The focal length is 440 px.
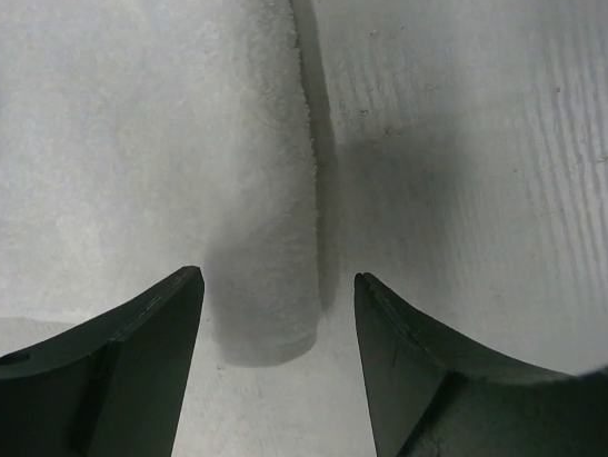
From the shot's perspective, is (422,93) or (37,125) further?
(37,125)

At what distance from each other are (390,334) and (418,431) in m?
0.024

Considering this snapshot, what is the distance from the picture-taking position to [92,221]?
0.198 meters

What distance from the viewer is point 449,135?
0.148 metres

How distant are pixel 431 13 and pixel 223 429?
0.210m

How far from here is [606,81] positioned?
12.9 cm

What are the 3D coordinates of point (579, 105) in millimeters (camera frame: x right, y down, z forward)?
(83, -37, 133)

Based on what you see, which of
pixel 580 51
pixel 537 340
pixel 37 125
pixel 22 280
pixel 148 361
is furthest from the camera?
pixel 22 280

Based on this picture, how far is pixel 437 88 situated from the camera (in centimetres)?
14.5

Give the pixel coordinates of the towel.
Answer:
(161, 126)

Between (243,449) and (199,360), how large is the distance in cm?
5.3

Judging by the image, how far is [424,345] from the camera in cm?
8.6

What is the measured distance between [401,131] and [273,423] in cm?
14.9

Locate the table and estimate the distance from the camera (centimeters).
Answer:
(494, 126), 14.2 centimeters

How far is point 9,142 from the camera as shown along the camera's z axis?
0.195 metres

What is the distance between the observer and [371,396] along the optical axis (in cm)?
12.1

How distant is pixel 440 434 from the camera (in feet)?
0.216

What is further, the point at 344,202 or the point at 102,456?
the point at 344,202

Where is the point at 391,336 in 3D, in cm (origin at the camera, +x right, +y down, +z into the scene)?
(1.9, 2.4, 9.7)
